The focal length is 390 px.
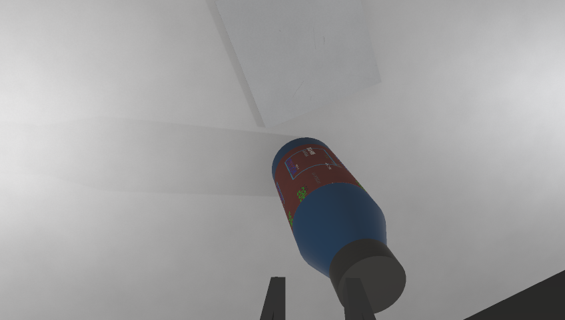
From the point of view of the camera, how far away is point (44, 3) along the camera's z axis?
0.717 ft

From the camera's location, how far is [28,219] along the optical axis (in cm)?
26.1

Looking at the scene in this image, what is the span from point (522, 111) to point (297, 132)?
176 millimetres

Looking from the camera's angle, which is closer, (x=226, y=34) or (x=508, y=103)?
(x=226, y=34)

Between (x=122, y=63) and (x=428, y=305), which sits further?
(x=428, y=305)

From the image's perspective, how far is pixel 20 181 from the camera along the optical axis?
25.1 centimetres

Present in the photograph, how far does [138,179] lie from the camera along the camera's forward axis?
0.26 metres

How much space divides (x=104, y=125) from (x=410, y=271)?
0.27 m

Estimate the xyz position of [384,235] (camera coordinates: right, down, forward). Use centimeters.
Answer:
(4.8, 3.6, 18.2)

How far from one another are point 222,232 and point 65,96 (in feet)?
0.46

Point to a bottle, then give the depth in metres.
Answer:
[336, 221], 0.179 metres

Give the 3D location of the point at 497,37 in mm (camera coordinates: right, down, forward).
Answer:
(152, -86, 272)

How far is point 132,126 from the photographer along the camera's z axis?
0.824ft

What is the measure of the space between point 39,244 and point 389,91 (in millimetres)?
268

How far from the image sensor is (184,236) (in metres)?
0.29

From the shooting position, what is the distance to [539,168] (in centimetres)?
31.9

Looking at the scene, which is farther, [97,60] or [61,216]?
[61,216]

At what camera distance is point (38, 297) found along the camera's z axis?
284mm
